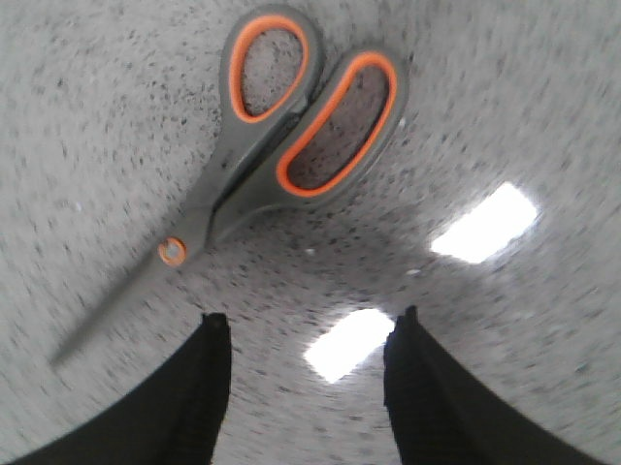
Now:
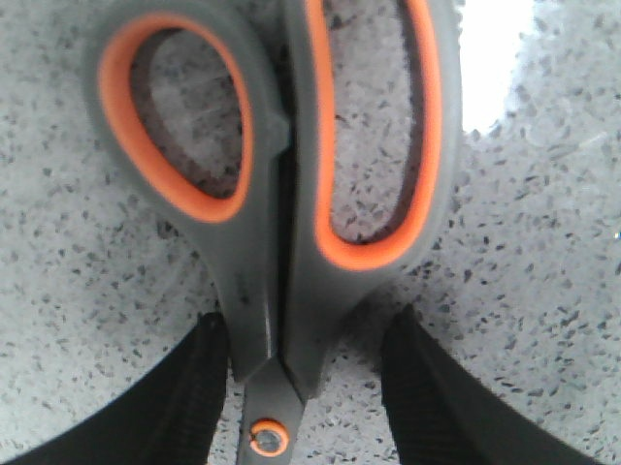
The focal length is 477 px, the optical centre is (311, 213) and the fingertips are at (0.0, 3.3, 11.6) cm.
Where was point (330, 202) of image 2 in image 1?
[297, 153]
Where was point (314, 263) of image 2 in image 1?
[268, 172]
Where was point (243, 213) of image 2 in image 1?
[255, 125]
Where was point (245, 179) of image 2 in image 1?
[268, 113]
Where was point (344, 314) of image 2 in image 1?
[262, 210]
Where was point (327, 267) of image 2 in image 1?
[273, 179]
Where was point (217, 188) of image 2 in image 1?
[253, 111]
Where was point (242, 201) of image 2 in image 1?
[259, 121]
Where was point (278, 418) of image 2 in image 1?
[186, 243]
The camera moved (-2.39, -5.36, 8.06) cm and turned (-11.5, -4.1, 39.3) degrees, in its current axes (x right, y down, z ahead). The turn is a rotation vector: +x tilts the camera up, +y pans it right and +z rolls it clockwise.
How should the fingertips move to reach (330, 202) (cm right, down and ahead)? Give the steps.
Same point in image 1: (297, 153)
Lens distortion: small
With the camera's turn undone = (297, 153) rotated by (11.5, 4.1, -39.3) degrees = (260, 72)
Disparity in y = 72 - 202 = -130 px
Pixels from centre = 72 - 213 = -141 px
Depth = (focal length * move down - pixels from centre * move ahead) / disparity = (477 * (-5.36) - (-141) * 8.06) / (-130) = (-2556.72 - (-1136.46)) / (-130) = -1420.26 / (-130) = 10.9 cm
Right of the camera = (x - centre x) * depth / focal length = (330 - 311) * 10.9 / 477 = 0.4 cm
Down from the camera = (y - centre y) * depth / focal length = (202 - 213) * 10.9 / 477 = -0.3 cm
From the fingertips = (right, down, depth) - fingertips = (0.4, -0.3, 10.9) - (0.0, 3.3, 11.6) = (0.4, -3.6, -0.7) cm
Would closing now pinch that exact spot? no
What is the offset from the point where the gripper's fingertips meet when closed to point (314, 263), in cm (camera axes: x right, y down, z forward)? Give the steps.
Same point in image 1: (268, 172)
Lens distortion: small
With the camera's turn undone = (268, 172) rotated by (11.5, 4.1, -39.3) degrees = (250, 107)
Disparity in y = 107 - 263 = -156 px
Pixels from centre = 107 - 213 = -106 px
Depth = (focal length * move down - pixels from centre * move ahead) / disparity = (477 * (-5.36) - (-106) * 8.06) / (-156) = (-2556.72 - (-854.36)) / (-156) = -1702.36 / (-156) = 10.9 cm
Right of the camera = (x - centre x) * depth / focal length = (314 - 311) * 10.9 / 477 = 0.1 cm
Down from the camera = (y - centre y) * depth / focal length = (263 - 213) * 10.9 / 477 = 1.1 cm
From the fingertips = (right, down, depth) - fingertips = (0.1, 1.1, 10.9) - (0.0, 3.3, 11.6) = (0.1, -2.2, -0.7) cm
Would closing now pinch that exact spot? no
